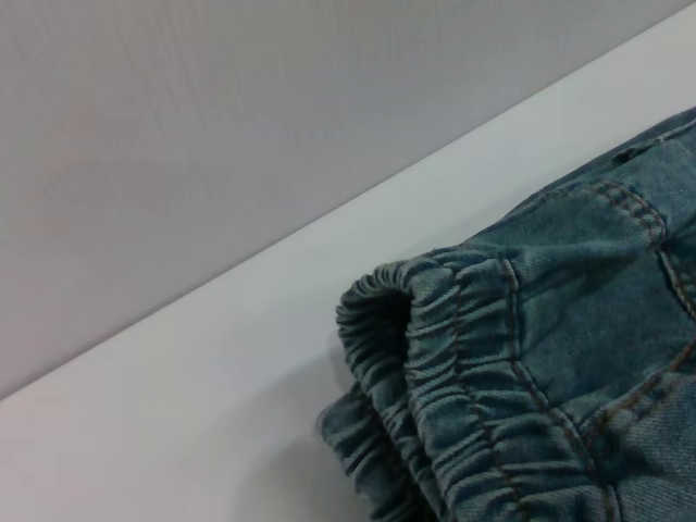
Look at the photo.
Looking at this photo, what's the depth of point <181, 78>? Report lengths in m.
0.243 meters
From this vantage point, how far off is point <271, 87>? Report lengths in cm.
26.8 centimeters
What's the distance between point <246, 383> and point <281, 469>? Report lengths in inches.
1.6 inches
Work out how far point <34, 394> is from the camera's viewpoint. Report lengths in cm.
28.4 centimeters
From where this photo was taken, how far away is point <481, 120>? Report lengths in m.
0.345 meters
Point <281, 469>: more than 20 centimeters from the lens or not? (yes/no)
yes
